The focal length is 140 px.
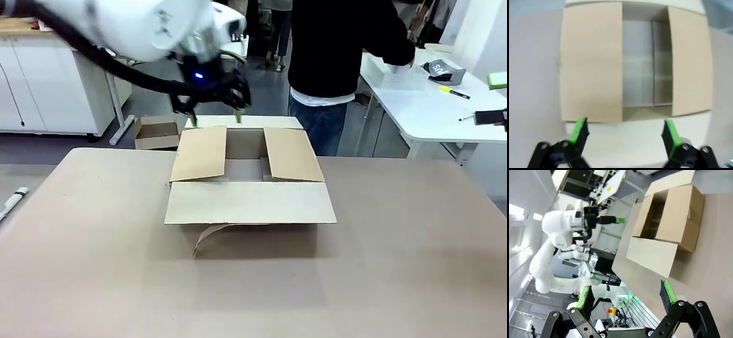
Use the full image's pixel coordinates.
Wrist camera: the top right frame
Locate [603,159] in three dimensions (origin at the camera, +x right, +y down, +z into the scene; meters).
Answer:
(-0.038, 0.164, 0.273)

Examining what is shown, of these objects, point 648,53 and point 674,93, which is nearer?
point 674,93

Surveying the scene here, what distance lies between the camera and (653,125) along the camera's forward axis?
0.280 meters

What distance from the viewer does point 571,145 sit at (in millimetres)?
92

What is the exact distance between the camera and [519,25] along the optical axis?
0.330 metres

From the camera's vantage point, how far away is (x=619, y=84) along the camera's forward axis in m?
0.269

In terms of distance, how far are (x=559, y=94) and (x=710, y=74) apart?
39.9 centimetres

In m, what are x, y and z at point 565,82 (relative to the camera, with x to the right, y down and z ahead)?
(-0.106, -0.002, 0.255)

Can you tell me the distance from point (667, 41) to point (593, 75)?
0.802ft

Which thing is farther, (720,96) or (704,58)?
(720,96)

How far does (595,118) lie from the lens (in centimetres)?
26.4

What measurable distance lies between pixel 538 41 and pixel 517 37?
87 mm

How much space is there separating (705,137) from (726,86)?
24.9 centimetres

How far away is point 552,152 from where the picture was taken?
0.281 feet

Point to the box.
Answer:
(591, 62)

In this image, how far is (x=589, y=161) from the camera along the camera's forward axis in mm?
270

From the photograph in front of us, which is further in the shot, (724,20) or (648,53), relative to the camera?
(724,20)

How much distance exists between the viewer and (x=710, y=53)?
0.957 feet
